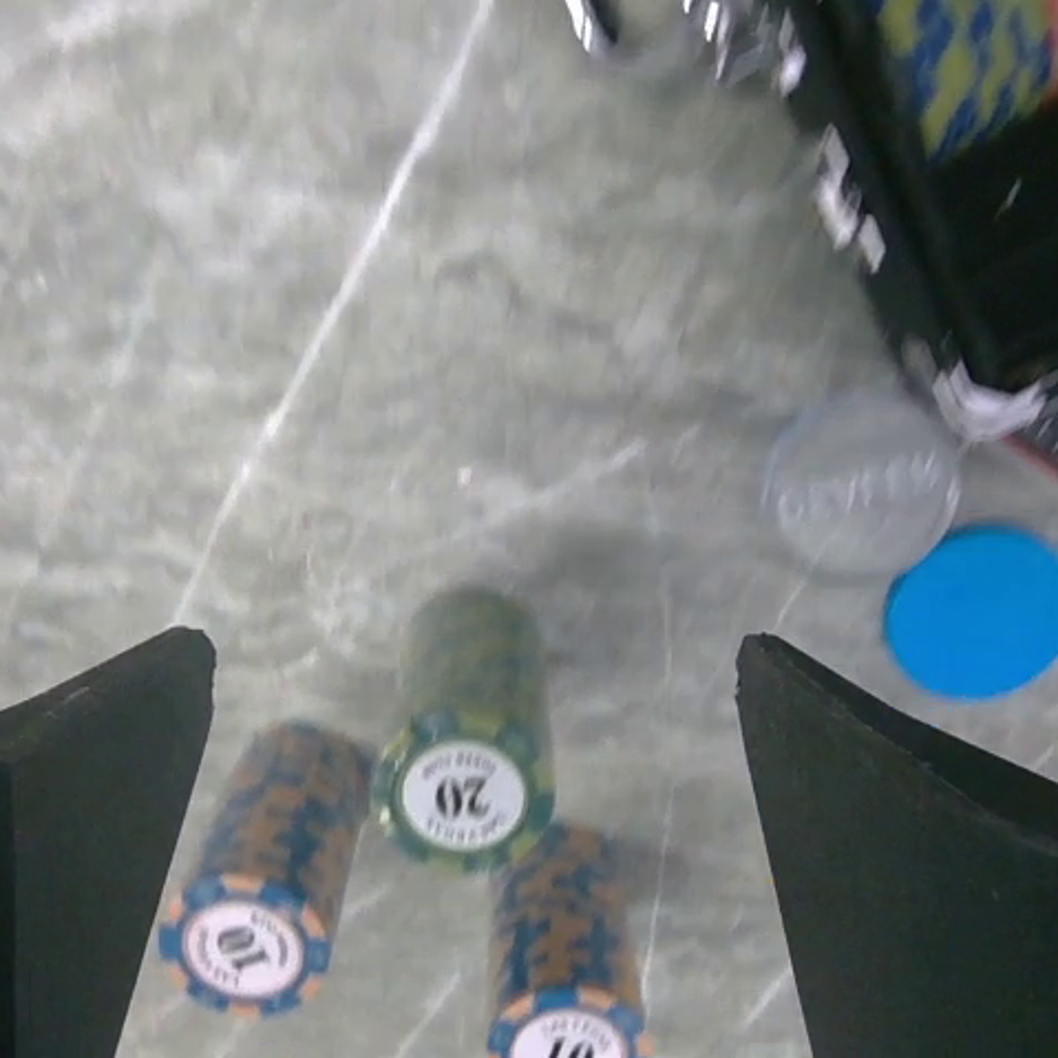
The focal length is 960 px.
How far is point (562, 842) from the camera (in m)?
0.277
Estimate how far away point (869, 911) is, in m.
0.092
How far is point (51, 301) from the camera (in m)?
0.237
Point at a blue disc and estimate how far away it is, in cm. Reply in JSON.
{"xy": [986, 601], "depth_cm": 25.5}
